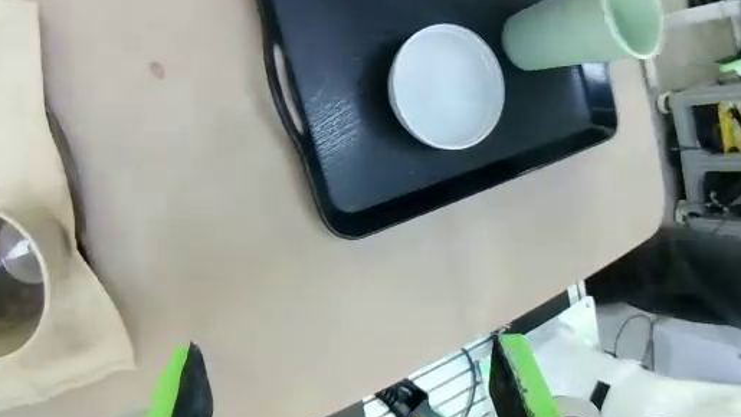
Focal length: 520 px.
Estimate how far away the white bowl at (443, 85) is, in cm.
48.2
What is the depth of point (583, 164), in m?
0.608
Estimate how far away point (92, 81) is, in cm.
38.0
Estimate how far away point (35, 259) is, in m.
0.360
